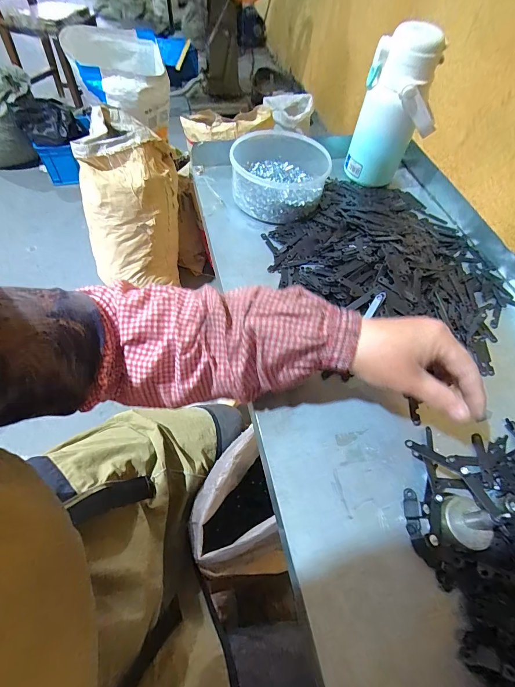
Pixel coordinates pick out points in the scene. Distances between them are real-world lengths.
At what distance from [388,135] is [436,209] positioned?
14.6 centimetres

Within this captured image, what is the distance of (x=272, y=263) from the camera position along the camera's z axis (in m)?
0.449

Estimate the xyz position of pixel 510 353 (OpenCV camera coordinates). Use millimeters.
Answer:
(314, 12, 405)

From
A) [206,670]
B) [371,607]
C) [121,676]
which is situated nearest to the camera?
[371,607]

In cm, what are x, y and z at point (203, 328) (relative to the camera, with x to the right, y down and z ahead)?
(-4.6, -1.3, 28.1)

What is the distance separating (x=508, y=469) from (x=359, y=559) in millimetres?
175

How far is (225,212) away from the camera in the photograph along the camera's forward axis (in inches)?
20.25

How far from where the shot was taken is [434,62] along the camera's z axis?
17.43 inches

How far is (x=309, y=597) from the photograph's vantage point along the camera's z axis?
0.252 meters

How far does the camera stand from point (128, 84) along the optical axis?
1187 mm

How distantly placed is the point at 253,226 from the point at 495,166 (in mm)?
1223

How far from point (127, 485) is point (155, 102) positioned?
140.6 centimetres

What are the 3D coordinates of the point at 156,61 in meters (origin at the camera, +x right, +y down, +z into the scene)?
(-0.405, -1.137, 1.316)

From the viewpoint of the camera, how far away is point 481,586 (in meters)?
0.255

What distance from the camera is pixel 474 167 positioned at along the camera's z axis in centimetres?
130.7

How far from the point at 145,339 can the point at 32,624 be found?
19.3 centimetres

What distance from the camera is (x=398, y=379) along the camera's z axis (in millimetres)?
272

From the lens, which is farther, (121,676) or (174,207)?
(174,207)

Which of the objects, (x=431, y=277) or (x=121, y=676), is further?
(x=431, y=277)

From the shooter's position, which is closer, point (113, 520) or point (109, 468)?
point (113, 520)

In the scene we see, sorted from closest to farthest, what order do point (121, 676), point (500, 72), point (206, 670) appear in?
point (121, 676)
point (206, 670)
point (500, 72)

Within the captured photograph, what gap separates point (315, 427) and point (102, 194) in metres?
1.039

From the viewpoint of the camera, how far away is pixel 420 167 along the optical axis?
0.591 meters
